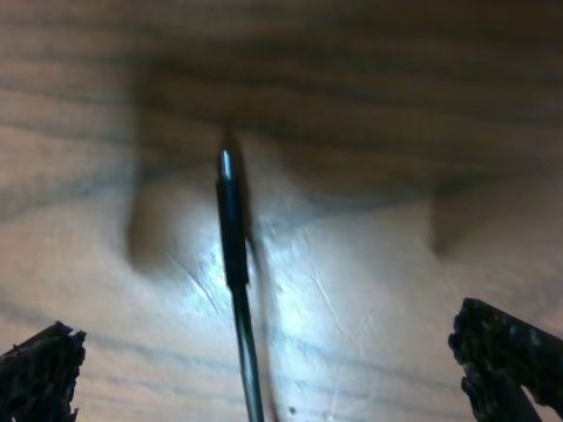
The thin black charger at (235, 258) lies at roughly 4.4 in from the camera.
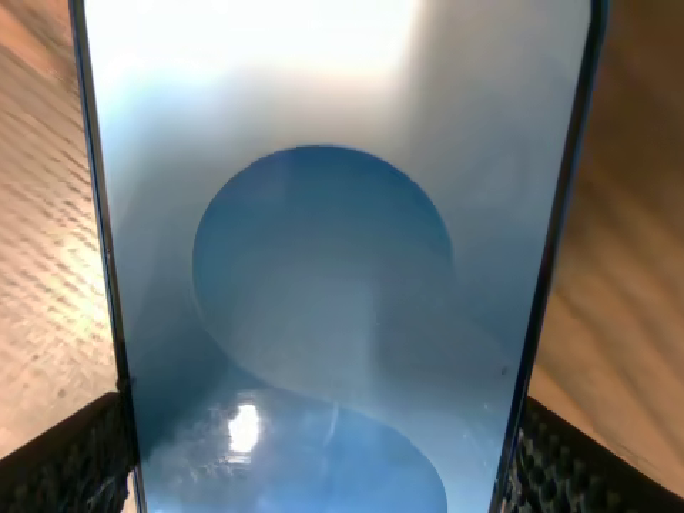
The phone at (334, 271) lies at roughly 3.2 in from the camera.
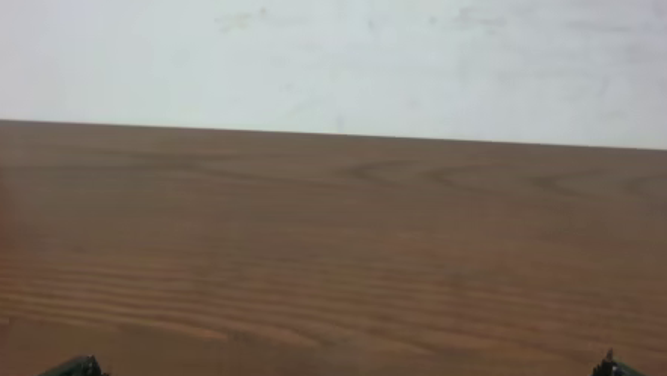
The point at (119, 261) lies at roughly 15.6 in from the camera.
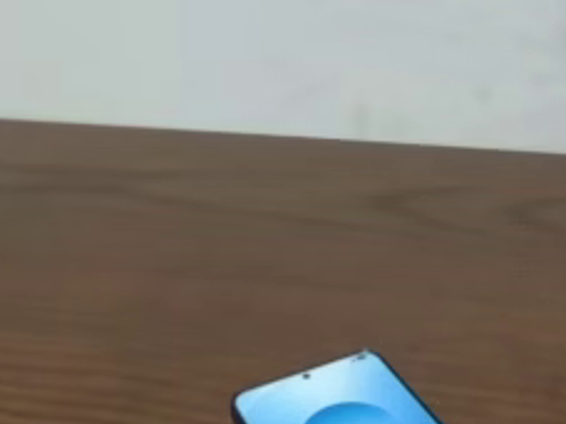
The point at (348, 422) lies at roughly 13.1 in from the camera.
